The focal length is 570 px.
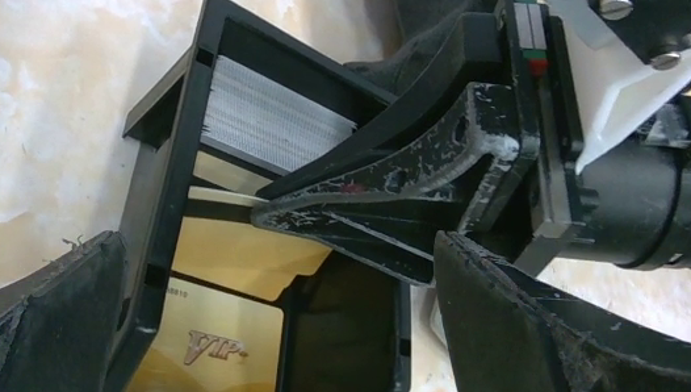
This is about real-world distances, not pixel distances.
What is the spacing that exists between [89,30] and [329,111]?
5.03 inches

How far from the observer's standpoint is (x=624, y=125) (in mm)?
147

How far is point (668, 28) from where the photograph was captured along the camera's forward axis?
0.399ft

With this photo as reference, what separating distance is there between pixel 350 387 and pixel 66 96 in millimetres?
187

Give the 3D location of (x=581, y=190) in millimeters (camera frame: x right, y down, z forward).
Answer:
(60, -2, 155)

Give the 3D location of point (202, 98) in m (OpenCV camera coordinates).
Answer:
(-0.055, -0.037, 0.211)

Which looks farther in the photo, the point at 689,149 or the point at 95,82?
the point at 95,82

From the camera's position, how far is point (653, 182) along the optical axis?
178 millimetres

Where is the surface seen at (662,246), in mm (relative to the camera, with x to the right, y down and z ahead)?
(96, 15, 186)

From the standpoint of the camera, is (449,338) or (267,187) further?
(267,187)

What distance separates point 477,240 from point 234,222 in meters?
0.112

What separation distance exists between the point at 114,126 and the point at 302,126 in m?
0.092

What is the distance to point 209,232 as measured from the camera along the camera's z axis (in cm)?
25.4

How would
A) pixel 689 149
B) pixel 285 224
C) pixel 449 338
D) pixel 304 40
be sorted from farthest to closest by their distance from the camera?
pixel 304 40
pixel 285 224
pixel 689 149
pixel 449 338

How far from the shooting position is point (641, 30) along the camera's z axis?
123 millimetres

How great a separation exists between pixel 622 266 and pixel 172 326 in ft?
0.598

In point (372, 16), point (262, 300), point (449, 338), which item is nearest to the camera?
point (449, 338)

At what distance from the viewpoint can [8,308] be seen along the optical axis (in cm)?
8.7

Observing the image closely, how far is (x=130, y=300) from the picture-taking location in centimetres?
18.2

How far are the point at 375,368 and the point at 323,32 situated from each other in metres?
0.236

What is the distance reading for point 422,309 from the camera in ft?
1.222

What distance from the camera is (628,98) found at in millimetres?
142

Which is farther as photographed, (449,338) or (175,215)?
(175,215)
